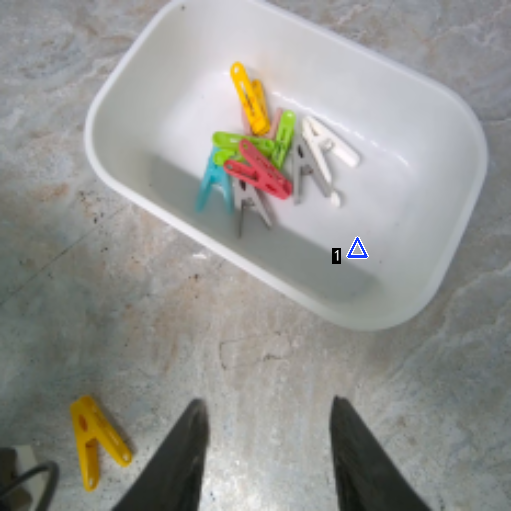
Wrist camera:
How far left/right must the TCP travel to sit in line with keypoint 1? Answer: 7.6 centimetres to the right
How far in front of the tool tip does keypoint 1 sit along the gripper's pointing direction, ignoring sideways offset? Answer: 15.0 centimetres
